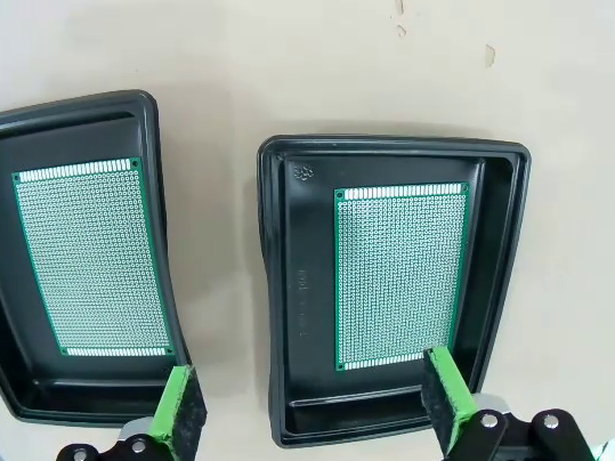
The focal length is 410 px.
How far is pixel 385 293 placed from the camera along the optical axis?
24.2cm

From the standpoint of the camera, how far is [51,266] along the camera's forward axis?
204 mm

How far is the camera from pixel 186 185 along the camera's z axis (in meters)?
0.20

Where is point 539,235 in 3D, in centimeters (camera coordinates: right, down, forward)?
(15.4, 0.3, 24.6)

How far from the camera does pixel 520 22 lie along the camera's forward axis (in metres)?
0.20

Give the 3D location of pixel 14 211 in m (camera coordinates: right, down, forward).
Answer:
(-0.163, -0.012, 0.189)

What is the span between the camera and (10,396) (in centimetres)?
20.0

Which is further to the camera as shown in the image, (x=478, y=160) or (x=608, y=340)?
(x=608, y=340)

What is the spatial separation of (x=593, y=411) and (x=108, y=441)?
18.53 inches

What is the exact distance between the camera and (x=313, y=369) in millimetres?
254

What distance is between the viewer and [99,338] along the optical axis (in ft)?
0.74

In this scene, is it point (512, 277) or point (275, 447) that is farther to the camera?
point (275, 447)

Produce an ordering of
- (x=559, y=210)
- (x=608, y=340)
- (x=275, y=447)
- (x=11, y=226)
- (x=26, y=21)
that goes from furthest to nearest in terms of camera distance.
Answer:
(x=608, y=340), (x=275, y=447), (x=559, y=210), (x=11, y=226), (x=26, y=21)

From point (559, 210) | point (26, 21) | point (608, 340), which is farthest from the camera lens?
point (608, 340)

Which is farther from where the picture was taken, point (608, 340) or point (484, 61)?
point (608, 340)

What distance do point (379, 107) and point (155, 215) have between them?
0.12 m

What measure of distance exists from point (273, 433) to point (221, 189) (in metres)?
0.15

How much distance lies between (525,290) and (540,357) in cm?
7.7

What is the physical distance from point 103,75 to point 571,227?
0.30 m

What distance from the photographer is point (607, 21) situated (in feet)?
0.65

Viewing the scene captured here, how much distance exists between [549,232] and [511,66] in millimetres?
114

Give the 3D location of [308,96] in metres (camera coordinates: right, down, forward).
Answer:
(0.000, -0.066, 0.196)

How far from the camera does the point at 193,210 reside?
20.7 cm
